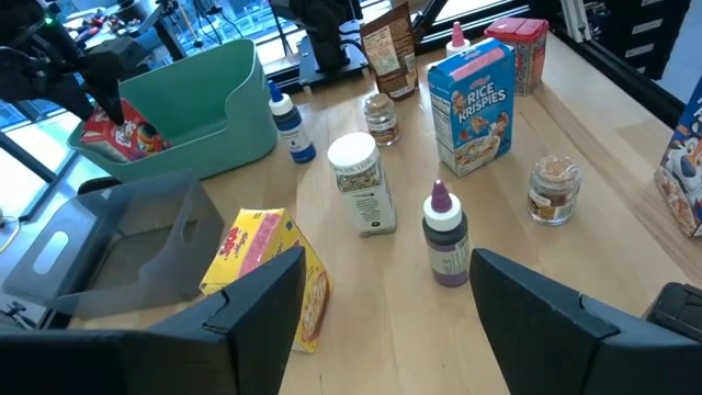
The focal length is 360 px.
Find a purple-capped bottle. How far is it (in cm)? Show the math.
Location: (444, 223)
Endpoints: (425, 234), (466, 232)
Apparent span = sqrt((466 - 425)^2 + (234 - 232)^2) = 41 px
Physical span ≈ 3.2 cm
Depth = focal length * physical span / apparent span = 360 * 3.2 / 41 = 28.1 cm
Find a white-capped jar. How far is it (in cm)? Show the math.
Location: (352, 154)
Endpoints: (342, 192), (385, 177)
Apparent span = sqrt((385 - 342)^2 + (192 - 177)^2) = 46 px
Physical span ≈ 4.3 cm
Depth = focal length * physical span / apparent span = 360 * 4.3 / 46 = 33.7 cm
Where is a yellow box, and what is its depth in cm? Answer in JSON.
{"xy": [264, 234], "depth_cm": 25.9}
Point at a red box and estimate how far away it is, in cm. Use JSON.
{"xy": [520, 32], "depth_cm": 42.7}
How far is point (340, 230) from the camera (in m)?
0.405
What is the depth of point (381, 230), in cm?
38.1
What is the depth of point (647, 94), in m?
0.413
